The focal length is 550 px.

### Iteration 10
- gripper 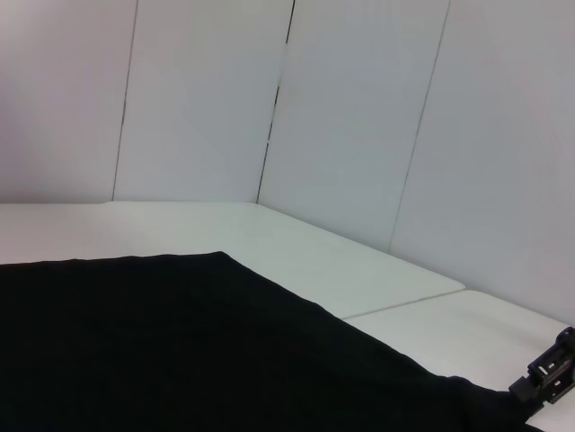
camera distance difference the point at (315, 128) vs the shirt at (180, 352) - 685 millimeters.
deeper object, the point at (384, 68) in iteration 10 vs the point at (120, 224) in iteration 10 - The point at (384, 68) in iteration 10.
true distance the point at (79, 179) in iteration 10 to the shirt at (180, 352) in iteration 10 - 583 millimeters.

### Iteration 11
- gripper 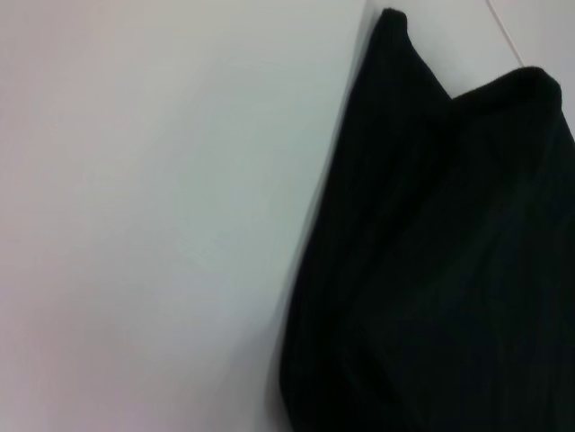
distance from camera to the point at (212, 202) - 176 millimeters.
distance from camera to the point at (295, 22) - 214 millimeters.
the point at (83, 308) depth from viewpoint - 142 millimeters.

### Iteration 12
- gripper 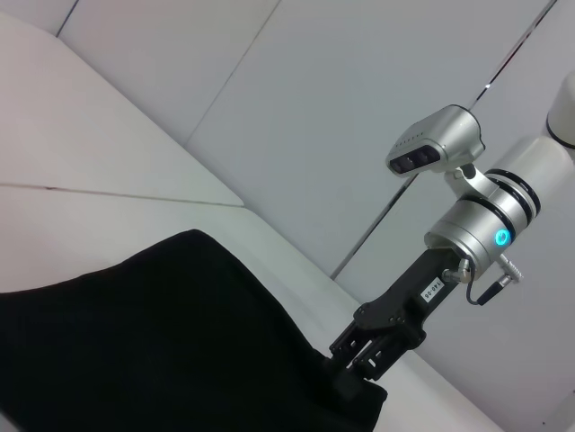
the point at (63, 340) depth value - 357 millimeters.
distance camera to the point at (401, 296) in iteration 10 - 842 millimeters.
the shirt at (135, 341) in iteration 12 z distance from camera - 403 millimeters.
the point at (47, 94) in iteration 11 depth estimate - 141 millimeters.
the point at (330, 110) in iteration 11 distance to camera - 225 millimeters.
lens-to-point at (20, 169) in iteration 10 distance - 917 millimeters.
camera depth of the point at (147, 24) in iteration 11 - 166 millimeters.
